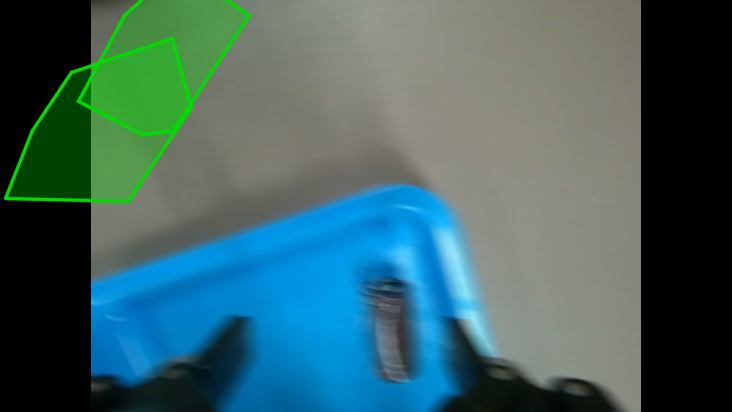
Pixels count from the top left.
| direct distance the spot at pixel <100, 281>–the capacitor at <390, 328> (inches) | 6.9 |
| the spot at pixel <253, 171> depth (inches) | 8.5 |
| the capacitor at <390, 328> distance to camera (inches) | 8.3 |
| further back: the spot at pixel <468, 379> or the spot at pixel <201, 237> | spot at pixel <201, 237> |
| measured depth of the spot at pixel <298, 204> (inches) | 8.7 |
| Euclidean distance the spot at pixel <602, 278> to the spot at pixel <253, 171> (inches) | 10.0 |
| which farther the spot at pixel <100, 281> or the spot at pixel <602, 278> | spot at pixel <602, 278> |
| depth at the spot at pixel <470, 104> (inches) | 8.4 |
